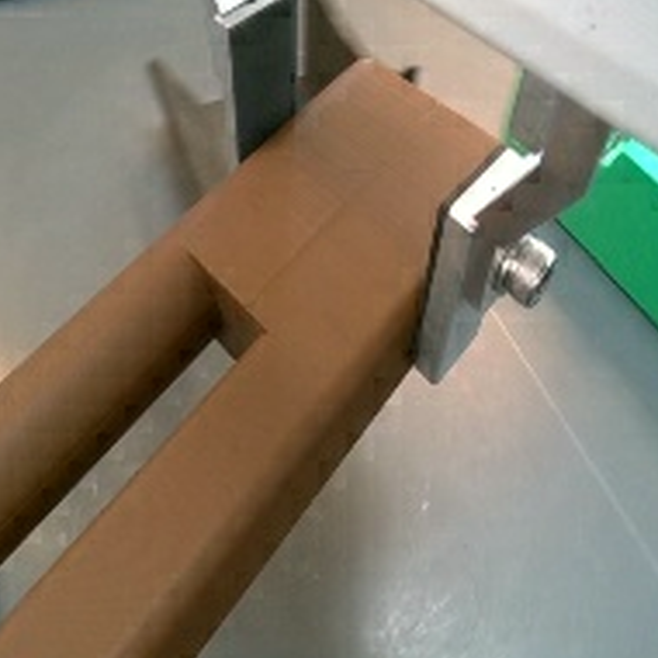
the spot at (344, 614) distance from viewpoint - 0.205 metres
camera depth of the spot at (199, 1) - 0.433 metres
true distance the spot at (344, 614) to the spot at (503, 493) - 0.081 metres
